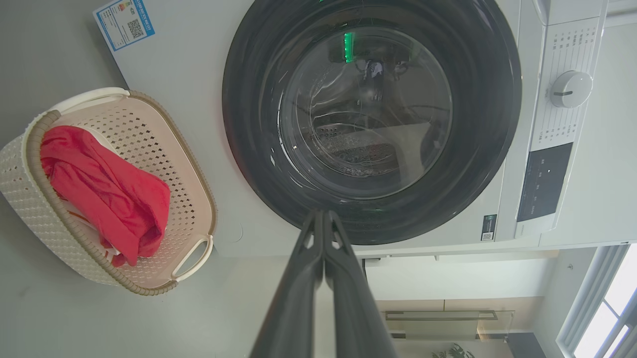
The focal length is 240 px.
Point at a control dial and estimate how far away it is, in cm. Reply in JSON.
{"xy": [571, 89], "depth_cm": 36.1}
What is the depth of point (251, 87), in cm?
41.7
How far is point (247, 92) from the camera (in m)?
0.42
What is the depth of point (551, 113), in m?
0.39
